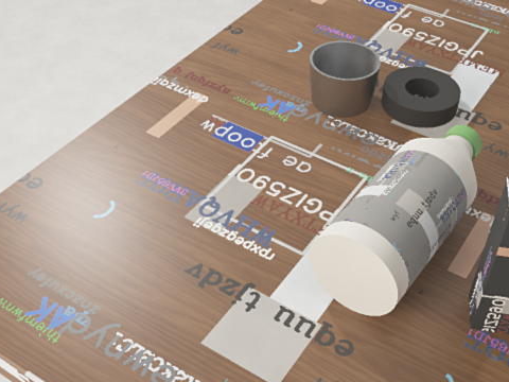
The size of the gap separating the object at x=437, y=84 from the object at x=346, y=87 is 8 mm.
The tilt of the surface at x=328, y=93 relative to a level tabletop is 85°.
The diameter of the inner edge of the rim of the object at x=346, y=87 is 60 mm.
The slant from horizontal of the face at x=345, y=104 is 83°.
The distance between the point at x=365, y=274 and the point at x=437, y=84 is 270 mm.
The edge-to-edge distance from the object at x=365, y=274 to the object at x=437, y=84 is 53 mm.
